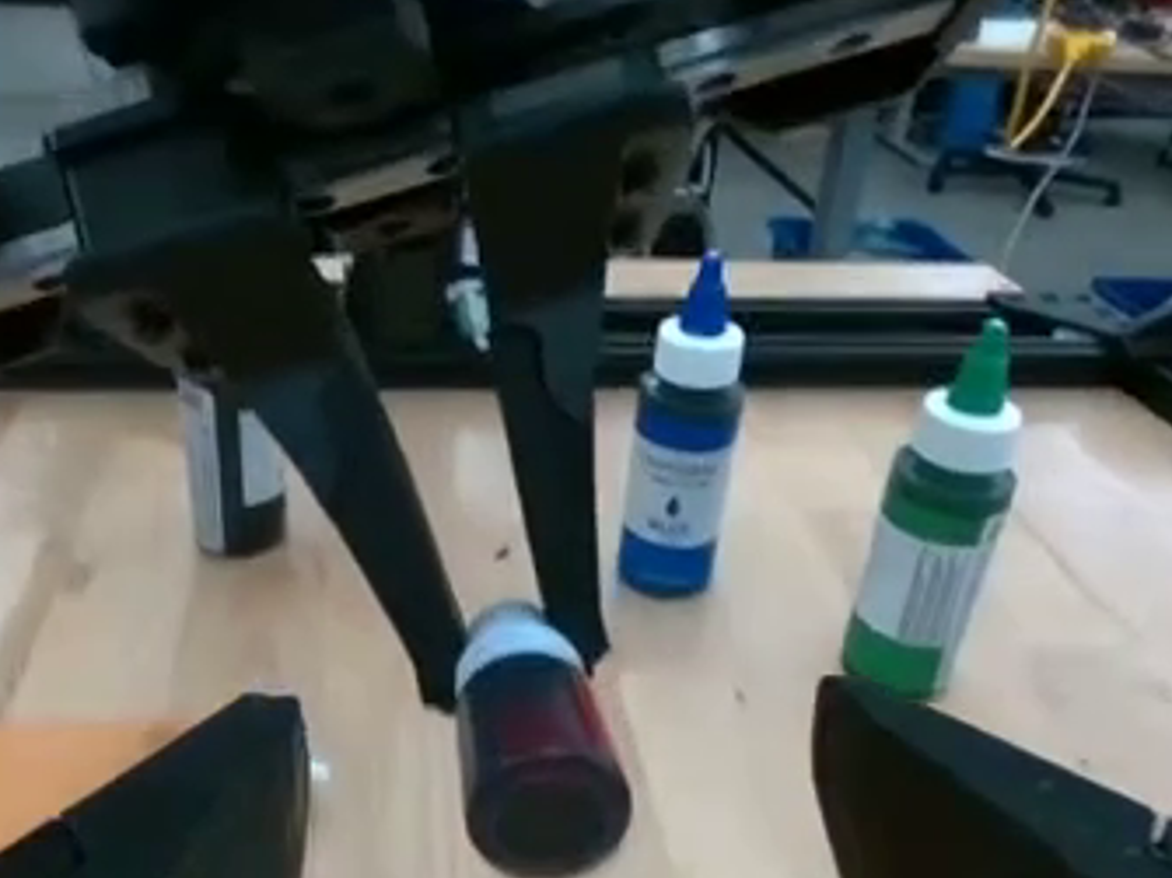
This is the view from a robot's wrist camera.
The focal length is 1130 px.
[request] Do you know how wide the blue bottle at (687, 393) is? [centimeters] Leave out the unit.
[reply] 3.1
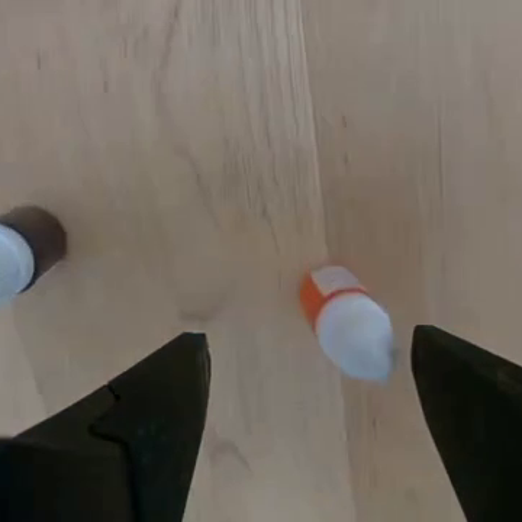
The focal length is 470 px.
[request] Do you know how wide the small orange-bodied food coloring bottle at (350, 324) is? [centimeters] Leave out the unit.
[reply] 1.6
